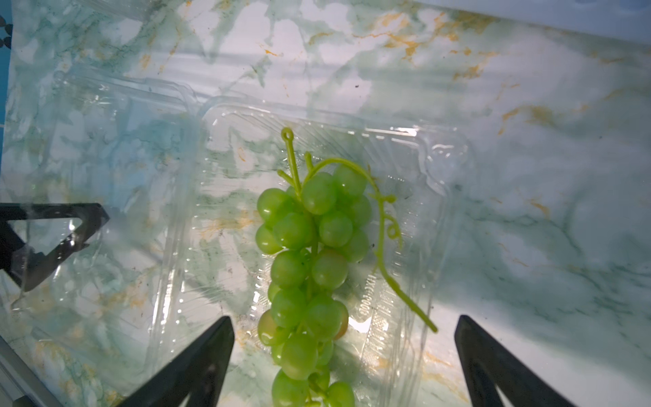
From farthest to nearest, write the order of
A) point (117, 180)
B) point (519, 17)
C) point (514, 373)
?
point (117, 180) → point (519, 17) → point (514, 373)

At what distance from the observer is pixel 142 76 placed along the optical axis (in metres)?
0.216

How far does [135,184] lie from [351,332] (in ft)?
0.776

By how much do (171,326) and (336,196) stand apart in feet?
0.648

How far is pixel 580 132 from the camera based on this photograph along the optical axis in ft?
0.354

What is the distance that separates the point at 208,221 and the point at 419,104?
0.582 feet

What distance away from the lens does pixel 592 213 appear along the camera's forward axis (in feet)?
0.349

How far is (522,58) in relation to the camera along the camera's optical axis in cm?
11.6

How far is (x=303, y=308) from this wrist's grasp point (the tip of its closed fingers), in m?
0.029

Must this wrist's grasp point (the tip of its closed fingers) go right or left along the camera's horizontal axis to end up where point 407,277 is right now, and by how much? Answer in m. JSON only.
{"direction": "right", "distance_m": 0.040}

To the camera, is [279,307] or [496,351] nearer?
[496,351]

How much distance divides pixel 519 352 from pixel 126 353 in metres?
0.325

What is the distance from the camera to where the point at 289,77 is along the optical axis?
16.2 cm

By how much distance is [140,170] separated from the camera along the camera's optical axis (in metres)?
0.216

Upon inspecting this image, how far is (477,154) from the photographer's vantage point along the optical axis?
0.122 meters

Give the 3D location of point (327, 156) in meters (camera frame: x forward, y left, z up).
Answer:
(0.151, 0.007, 0.027)

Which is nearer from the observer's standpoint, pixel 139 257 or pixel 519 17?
pixel 519 17

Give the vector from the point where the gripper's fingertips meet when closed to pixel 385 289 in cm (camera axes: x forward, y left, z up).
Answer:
(4.3, -2.8, 0.0)

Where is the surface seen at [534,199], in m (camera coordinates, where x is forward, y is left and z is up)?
(0.114, -0.098, 0.000)

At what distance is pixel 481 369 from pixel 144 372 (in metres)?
0.286

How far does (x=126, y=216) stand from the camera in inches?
8.77

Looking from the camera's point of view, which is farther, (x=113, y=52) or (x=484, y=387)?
(x=113, y=52)

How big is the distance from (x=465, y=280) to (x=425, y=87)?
0.341ft

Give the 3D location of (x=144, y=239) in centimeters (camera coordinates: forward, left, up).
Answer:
(21.3, 18.3, -3.6)

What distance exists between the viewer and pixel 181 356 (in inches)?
3.00

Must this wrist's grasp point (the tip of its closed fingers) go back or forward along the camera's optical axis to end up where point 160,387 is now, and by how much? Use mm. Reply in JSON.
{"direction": "back", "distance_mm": 28}

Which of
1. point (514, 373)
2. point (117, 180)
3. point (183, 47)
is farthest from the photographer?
point (117, 180)
